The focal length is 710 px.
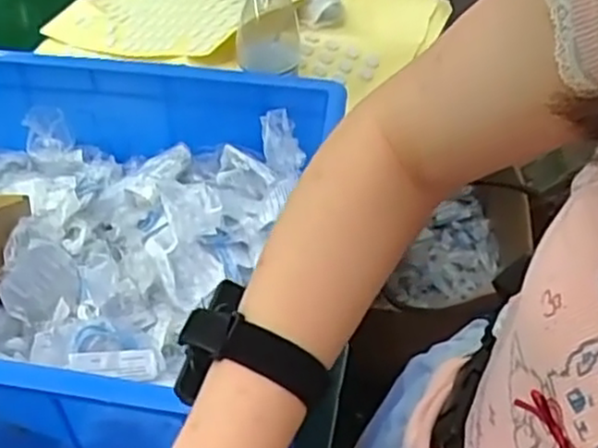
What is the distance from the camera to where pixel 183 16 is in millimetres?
809

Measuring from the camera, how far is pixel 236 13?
79.7 centimetres

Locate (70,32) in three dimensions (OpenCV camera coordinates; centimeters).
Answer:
(-27.1, -22.6, 83.3)

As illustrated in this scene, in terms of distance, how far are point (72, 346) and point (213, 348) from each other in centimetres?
24.6

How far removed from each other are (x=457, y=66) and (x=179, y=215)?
328mm

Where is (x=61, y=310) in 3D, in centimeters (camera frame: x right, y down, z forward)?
(-19.6, 7.1, 56.7)

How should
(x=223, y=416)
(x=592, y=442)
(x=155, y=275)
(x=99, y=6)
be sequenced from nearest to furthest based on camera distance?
(x=592, y=442), (x=223, y=416), (x=155, y=275), (x=99, y=6)

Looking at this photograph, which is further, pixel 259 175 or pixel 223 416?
pixel 259 175

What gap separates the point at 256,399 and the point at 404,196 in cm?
12.1

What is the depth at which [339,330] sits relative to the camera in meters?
0.35

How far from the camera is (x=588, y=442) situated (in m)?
0.24

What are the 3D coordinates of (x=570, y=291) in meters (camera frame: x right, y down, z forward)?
(0.089, 0.023, 0.240)

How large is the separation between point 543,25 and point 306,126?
36.7 centimetres

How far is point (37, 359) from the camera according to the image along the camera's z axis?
1.798 ft

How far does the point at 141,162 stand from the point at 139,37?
0.598ft

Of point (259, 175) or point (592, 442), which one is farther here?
point (259, 175)

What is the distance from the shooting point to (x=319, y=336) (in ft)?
1.12

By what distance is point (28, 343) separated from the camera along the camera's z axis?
0.55m

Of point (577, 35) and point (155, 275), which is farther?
point (155, 275)

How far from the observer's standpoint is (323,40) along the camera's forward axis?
2.817 ft

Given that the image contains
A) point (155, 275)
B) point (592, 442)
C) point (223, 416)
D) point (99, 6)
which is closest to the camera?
point (592, 442)

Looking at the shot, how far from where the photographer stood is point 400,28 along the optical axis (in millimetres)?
885
